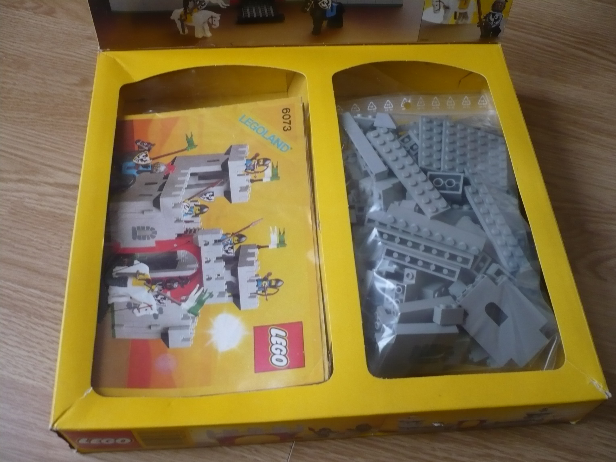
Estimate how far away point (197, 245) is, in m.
0.387
